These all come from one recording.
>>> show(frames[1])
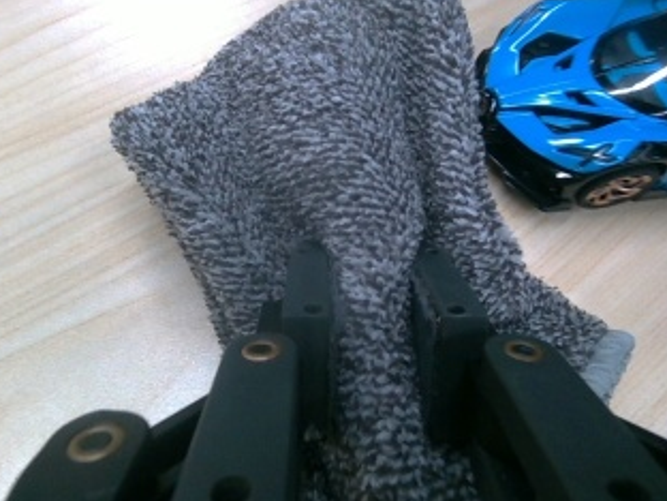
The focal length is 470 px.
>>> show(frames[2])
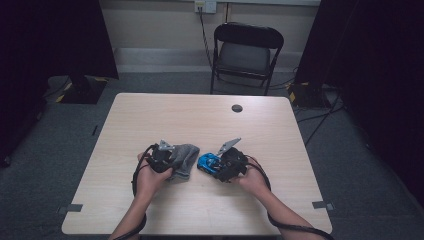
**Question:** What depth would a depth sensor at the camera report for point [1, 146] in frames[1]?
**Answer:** I'd say 5.5 inches.

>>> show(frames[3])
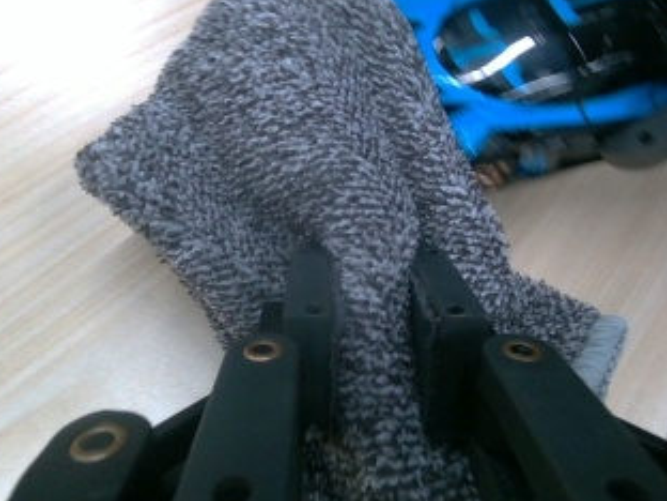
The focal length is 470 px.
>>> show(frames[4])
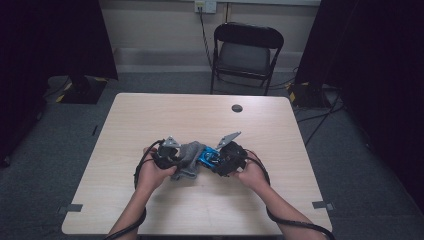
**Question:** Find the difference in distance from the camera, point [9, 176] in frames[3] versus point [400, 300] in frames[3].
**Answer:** The gap is 2.4 inches.

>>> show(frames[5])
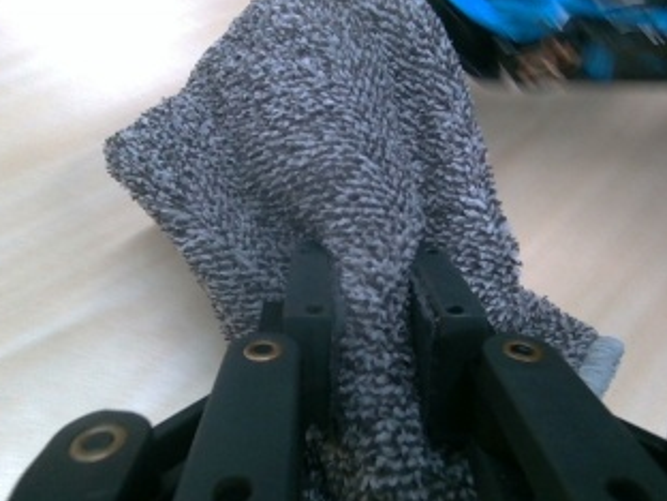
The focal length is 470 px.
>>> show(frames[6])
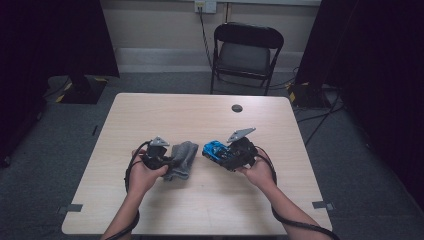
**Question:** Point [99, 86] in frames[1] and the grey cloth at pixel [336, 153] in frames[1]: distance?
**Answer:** That's roughly 4.1 inches.

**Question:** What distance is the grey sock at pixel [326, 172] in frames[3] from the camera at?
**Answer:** About 3.7 inches.

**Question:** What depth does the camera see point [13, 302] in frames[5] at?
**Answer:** Roughly 5.4 inches.

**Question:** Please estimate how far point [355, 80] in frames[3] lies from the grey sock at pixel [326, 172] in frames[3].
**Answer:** approx 0.9 inches

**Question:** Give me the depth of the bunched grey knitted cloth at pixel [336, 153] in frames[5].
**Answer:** Its depth is about 3.6 inches.

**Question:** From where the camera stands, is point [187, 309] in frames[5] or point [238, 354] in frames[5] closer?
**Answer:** Point [238, 354] in frames[5], it seems.

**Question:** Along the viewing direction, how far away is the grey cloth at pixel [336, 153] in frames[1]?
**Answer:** Around 3.7 inches.

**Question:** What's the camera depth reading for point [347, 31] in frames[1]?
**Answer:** About 4.0 inches.

